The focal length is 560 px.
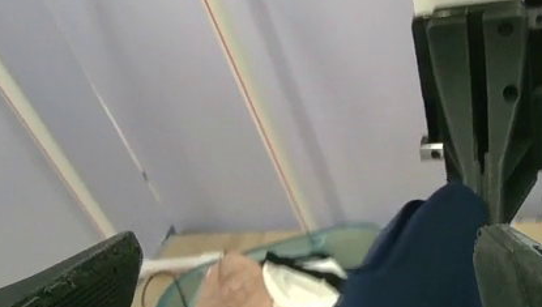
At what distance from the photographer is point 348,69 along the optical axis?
839mm

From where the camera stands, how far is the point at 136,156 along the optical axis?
1120mm

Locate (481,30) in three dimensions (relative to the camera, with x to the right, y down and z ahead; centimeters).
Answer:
(10.9, -6.3, 27.7)

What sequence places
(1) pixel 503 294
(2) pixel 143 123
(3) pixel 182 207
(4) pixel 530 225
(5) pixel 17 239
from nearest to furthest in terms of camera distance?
(1) pixel 503 294, (4) pixel 530 225, (5) pixel 17 239, (2) pixel 143 123, (3) pixel 182 207

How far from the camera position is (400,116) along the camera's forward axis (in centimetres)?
85.3

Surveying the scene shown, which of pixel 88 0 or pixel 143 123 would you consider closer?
pixel 88 0

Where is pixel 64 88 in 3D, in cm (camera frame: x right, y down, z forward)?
(-34.2, -11.1, 99.4)

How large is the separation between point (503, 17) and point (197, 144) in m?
0.819

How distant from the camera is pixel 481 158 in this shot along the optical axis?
0.273 meters

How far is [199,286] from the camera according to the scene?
34.42 inches

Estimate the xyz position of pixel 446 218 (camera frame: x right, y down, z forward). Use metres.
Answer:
(0.066, 0.024, 0.204)

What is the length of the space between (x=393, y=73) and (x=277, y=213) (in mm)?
387

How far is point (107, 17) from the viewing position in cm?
94.7

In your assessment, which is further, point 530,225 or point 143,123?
point 143,123

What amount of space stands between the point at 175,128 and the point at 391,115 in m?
0.400

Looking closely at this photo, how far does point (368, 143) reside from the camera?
35.61 inches

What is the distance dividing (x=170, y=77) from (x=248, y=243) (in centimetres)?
32.7

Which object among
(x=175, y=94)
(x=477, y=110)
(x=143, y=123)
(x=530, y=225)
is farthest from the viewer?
(x=143, y=123)

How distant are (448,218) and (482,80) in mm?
108

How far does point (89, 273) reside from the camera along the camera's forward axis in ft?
0.409

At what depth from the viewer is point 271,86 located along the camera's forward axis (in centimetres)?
90.8

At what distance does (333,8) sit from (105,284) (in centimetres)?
71.0

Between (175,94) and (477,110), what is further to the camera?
(175,94)
